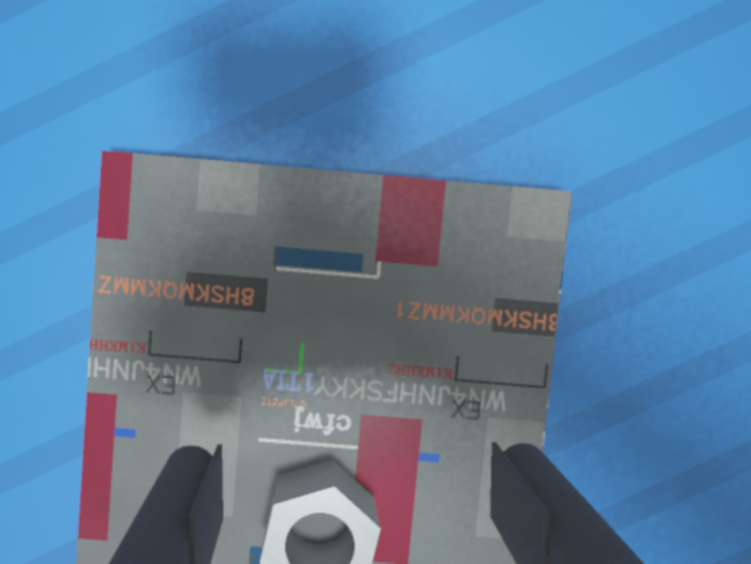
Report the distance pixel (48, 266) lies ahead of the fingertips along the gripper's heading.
5.4 centimetres.

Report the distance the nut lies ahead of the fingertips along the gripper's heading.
2.6 centimetres.

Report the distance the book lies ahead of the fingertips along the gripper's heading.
4.4 centimetres.

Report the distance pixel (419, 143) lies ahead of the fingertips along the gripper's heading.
5.4 centimetres.

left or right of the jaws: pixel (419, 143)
Right.

